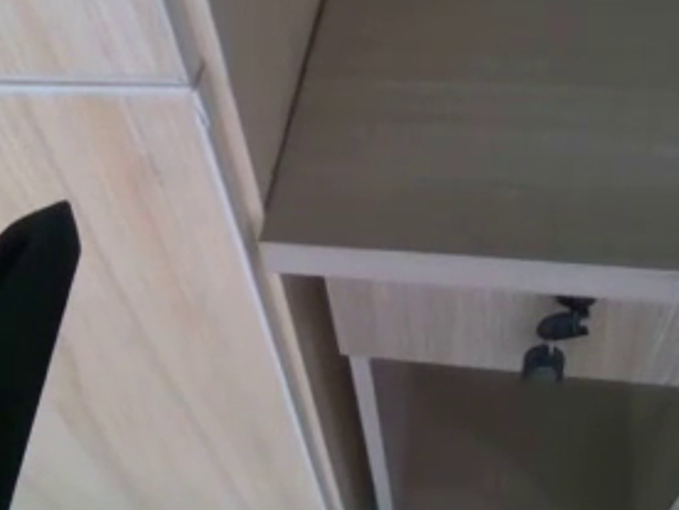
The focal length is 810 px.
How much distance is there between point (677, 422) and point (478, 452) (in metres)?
0.27

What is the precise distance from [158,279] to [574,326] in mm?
243

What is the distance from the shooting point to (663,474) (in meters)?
0.79

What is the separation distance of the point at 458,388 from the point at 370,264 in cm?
61.4

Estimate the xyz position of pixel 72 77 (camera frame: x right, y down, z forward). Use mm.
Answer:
(-121, -79, 359)

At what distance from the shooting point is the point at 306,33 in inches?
20.42

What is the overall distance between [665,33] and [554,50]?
0.231 feet

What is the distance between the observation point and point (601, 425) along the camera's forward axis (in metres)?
0.97

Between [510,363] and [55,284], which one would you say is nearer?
[55,284]

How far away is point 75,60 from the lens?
0.35 m

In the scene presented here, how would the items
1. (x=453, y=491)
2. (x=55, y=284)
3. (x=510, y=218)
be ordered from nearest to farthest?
1. (x=55, y=284)
2. (x=510, y=218)
3. (x=453, y=491)

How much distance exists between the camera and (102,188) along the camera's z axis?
1.380ft

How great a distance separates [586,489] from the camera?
929 mm

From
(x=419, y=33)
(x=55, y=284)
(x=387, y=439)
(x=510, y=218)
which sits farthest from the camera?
(x=387, y=439)

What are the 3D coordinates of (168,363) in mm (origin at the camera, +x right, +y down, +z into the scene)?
(-122, 78, 570)

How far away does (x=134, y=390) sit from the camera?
61.2 centimetres

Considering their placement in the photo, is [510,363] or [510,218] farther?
[510,363]

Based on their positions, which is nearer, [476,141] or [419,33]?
[476,141]

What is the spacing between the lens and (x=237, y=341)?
1.741 ft

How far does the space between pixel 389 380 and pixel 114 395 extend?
0.786 ft

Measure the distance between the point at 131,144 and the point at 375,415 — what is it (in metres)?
0.36

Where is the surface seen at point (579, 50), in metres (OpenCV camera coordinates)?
(0.150, -0.128, 0.513)

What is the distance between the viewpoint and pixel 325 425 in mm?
655
